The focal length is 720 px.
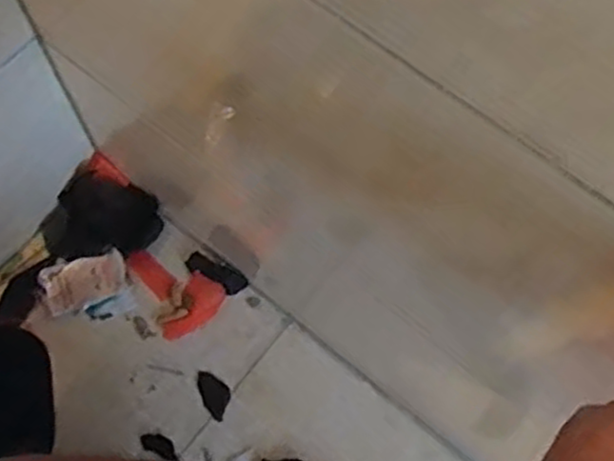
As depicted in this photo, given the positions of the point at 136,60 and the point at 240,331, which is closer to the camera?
the point at 136,60

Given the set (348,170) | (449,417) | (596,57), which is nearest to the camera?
(596,57)

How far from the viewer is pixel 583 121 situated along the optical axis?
0.249 metres

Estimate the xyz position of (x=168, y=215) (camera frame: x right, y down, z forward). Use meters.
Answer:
(-0.159, -0.017, 0.841)

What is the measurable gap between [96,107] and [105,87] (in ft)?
0.120

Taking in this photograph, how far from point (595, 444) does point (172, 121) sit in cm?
64.5

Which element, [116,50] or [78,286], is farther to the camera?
[78,286]

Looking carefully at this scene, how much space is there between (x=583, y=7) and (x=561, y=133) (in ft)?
0.196

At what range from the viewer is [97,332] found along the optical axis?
80.5cm

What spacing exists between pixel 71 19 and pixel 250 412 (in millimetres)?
437

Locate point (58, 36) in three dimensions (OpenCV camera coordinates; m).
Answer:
(-0.222, -0.173, 0.646)

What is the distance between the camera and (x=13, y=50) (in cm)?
61.5

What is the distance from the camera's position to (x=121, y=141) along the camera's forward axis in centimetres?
82.4

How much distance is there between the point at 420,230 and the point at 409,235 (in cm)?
1.4

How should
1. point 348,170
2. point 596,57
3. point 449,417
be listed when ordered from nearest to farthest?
1. point 596,57
2. point 449,417
3. point 348,170

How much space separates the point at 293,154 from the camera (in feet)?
2.817

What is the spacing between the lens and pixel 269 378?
808mm

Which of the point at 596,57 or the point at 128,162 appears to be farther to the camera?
the point at 128,162

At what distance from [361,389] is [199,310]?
201mm

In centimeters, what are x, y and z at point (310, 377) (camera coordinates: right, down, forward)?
(0.4, 16.3, 81.2)

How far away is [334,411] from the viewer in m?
0.794

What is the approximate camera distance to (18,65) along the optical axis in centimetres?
63.1

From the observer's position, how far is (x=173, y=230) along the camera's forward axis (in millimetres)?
843
